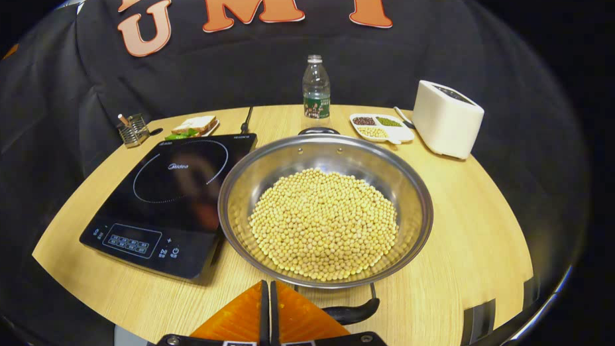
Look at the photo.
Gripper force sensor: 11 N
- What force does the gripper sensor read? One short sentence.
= The gripper force sensor reads 11 N.
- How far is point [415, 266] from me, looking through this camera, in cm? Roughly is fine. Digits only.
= 23
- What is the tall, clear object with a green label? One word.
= Bottle
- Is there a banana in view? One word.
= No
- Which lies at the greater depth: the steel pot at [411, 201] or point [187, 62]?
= point [187, 62]
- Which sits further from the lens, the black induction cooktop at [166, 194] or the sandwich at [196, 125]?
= sandwich
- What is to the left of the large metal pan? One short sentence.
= A black induction cooktop is to the left of the pan.
